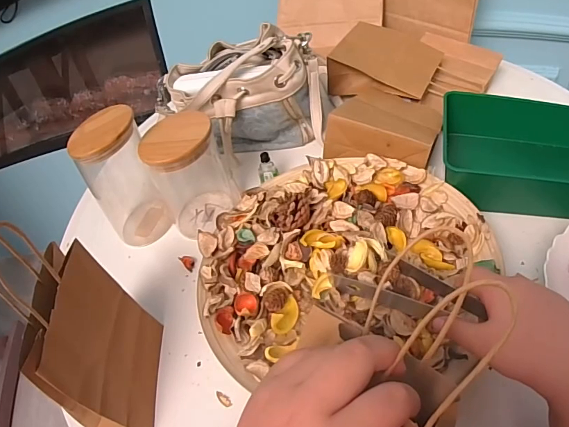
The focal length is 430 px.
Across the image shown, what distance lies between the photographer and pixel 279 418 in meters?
0.181

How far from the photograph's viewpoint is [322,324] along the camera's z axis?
0.264 meters

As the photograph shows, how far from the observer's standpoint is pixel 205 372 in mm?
391

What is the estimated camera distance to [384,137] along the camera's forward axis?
1.502ft

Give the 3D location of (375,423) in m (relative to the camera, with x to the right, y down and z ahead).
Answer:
(0.035, 0.091, 0.167)

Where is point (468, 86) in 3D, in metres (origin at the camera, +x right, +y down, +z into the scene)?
(0.268, -0.200, 0.586)

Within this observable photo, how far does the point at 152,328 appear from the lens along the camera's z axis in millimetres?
420

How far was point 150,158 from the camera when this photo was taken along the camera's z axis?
1.420ft

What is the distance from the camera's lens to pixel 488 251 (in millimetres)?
373

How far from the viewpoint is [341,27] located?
0.758m

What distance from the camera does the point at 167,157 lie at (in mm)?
429

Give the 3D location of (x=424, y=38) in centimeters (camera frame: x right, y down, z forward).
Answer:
(22.3, -30.9, 66.9)
